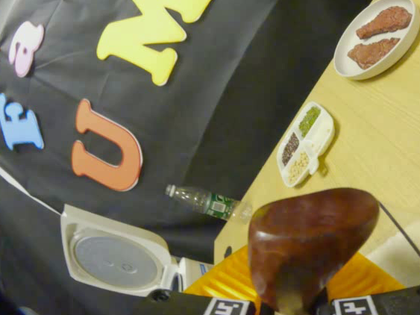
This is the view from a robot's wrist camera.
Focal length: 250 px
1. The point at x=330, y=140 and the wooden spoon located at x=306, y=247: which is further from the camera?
the point at x=330, y=140
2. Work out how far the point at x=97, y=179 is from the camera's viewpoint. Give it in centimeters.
76.8cm
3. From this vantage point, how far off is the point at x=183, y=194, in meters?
0.573m
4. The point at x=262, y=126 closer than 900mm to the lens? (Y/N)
Y
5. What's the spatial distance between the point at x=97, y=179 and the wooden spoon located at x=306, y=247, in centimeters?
83.2cm
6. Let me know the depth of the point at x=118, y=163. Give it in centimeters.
75.6cm
